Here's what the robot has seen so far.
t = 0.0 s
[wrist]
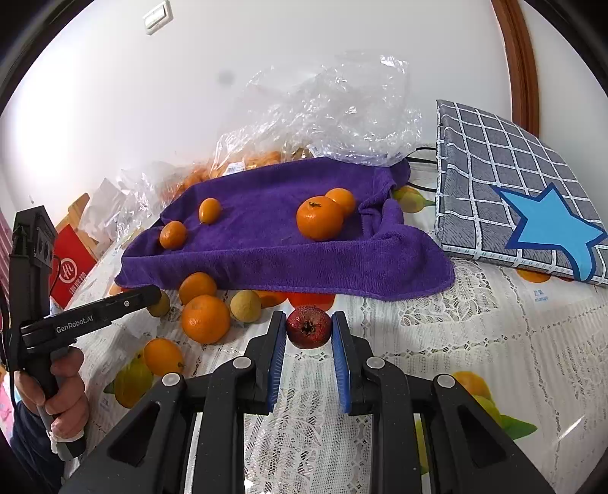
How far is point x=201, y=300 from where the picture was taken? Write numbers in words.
Sixteen centimetres.

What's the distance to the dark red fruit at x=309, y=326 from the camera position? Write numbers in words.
Eleven centimetres.

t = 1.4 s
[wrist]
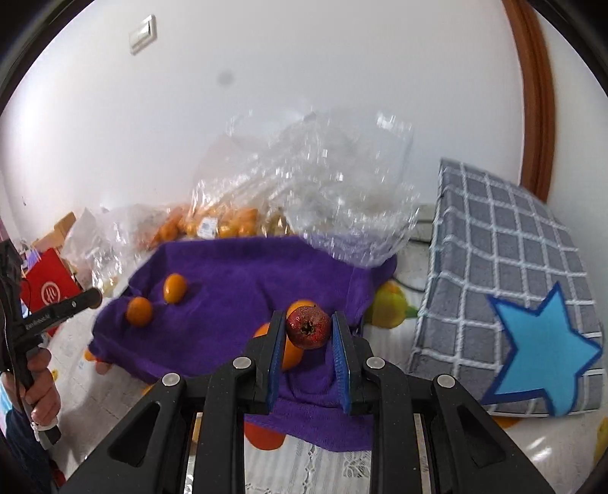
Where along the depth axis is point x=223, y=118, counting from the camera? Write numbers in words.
Thirty-eight centimetres.

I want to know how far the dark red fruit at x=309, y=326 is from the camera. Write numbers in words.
Twelve centimetres.

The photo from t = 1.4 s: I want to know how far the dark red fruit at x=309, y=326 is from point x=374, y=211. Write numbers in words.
Nineteen centimetres.

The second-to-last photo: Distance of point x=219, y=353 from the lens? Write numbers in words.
Sixteen centimetres.

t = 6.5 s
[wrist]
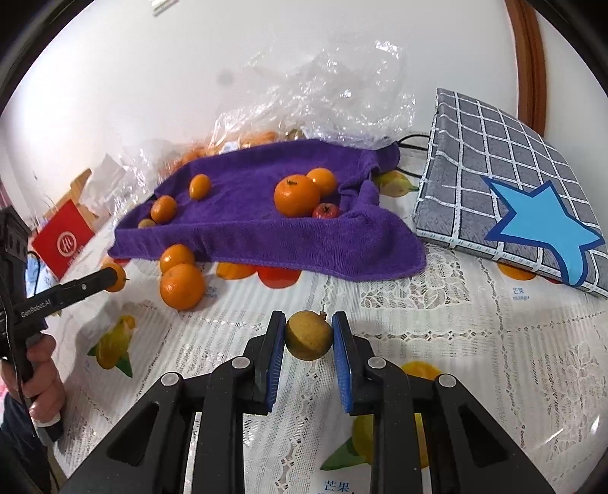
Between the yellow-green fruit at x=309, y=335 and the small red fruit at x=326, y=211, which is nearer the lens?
The yellow-green fruit.

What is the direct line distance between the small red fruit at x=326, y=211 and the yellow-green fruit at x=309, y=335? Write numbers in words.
Twelve centimetres.

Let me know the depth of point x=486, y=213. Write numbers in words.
Sixteen centimetres.

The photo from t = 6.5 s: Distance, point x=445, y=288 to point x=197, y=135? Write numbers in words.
Sixty-four centimetres.

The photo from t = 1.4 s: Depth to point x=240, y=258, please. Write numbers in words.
Thirty-two centimetres.

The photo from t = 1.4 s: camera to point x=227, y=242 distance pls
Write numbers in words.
Thirty-two centimetres.

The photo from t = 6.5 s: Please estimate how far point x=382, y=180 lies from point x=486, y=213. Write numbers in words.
Thirteen centimetres.

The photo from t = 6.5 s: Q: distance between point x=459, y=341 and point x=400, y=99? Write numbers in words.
Twenty-nine centimetres.

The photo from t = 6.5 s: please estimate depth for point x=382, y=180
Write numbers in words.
Twenty-six centimetres.

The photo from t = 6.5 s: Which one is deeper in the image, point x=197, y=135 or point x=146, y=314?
Point x=197, y=135.

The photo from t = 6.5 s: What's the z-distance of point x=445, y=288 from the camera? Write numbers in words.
Fourteen centimetres.

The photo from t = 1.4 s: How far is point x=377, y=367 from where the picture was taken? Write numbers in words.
Seven centimetres.

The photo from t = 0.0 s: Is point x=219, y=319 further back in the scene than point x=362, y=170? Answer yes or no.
No.

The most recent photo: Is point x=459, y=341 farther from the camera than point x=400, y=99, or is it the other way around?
Point x=400, y=99.

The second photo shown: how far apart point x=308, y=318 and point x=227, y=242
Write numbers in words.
Twenty-four centimetres.

